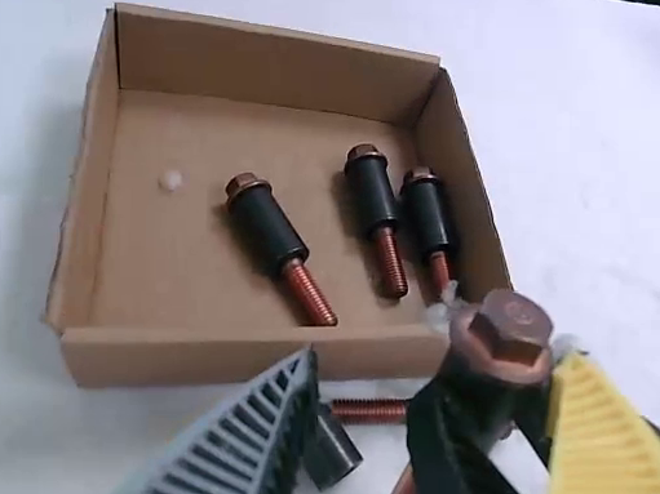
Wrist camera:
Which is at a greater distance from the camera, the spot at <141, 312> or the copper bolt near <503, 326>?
The spot at <141, 312>

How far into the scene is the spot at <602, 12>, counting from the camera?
Around 36.1 centimeters

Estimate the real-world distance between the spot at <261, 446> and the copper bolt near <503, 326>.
Around 4.6 centimeters

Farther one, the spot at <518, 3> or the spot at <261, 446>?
The spot at <518, 3>

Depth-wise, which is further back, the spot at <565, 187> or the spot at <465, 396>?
The spot at <565, 187>

